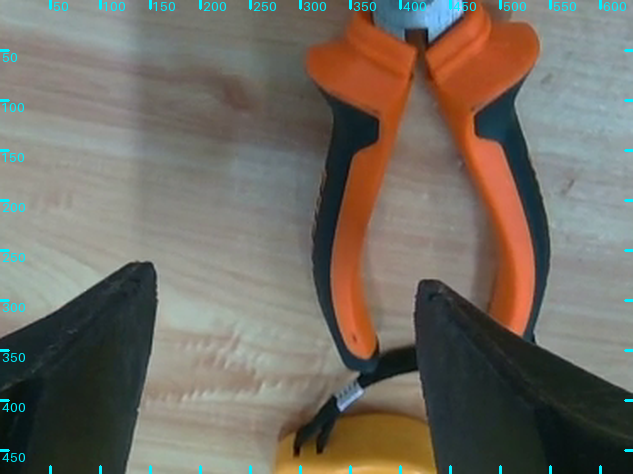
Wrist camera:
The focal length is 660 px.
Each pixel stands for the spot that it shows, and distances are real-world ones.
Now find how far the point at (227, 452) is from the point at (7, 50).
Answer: approx 14.7 centimeters
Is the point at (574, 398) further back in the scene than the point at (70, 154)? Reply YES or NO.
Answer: NO
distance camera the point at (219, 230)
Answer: Around 18.0 centimeters.
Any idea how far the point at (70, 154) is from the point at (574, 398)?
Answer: About 13.6 centimeters apart.
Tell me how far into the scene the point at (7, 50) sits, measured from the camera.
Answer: Its depth is about 15.5 centimeters.
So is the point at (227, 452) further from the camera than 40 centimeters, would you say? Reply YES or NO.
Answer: NO
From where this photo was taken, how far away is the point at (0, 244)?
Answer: Maybe 18.7 centimeters.
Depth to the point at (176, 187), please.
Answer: 17.3 centimeters, roughly.
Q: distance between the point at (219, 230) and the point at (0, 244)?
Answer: I get 6.5 centimeters.
